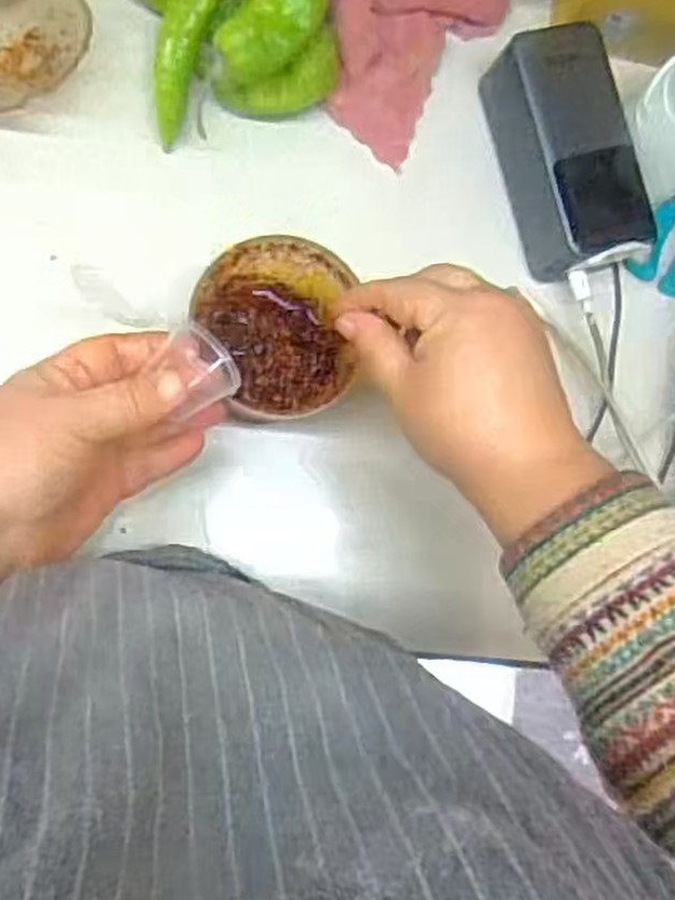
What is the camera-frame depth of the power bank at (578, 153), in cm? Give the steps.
Edge pixels: (530, 30), (594, 256)
Actual span across the line of sight ≈ 13.4 cm
Span in pixels = √((594 - 530)² + (256 - 30)²) = 235 px
Focal length ≈ 840 px
Distance = focal length · actual span / span in pixels = 840 · 13.4 / 235 = 47.9 cm
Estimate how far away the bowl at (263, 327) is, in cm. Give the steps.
Edge pixels: (276, 234), (276, 421)
Actual span across the line of sight ≈ 9.8 cm
Span in pixels = 421 - 234 = 187 px
Distance = focal length · actual span / span in pixels = 840 · 9.8 / 187 = 44.0 cm
